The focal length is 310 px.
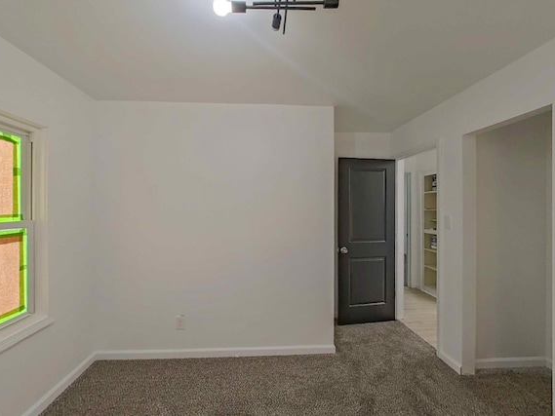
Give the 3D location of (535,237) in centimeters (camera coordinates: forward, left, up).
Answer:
(285, -237, -27)

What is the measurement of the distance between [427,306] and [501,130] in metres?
2.90

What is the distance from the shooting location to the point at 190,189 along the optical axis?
9.87 ft

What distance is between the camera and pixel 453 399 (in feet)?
7.65

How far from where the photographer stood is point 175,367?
2.79 meters

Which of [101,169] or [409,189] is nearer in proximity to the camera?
[101,169]

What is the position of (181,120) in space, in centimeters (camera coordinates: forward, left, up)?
(300, 93, 85)

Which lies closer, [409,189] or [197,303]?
[197,303]

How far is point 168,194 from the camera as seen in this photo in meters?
2.99

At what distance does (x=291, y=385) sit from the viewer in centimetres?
252

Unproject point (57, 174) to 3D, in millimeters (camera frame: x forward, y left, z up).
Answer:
(2404, 1723, 259)

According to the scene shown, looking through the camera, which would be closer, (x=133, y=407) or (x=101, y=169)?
(x=133, y=407)

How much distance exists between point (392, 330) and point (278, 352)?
1.51 meters

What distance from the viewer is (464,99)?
2623 millimetres

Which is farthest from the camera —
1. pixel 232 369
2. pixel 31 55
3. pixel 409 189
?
pixel 409 189

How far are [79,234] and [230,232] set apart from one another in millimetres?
1320

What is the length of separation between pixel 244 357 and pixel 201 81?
2541 mm

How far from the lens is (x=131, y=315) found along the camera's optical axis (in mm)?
2962

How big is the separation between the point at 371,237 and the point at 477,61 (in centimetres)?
230

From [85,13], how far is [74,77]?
3.22 feet

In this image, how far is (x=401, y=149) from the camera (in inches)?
149

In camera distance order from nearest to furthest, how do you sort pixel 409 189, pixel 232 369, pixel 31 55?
pixel 31 55 < pixel 232 369 < pixel 409 189

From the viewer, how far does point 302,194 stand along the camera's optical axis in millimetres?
3091
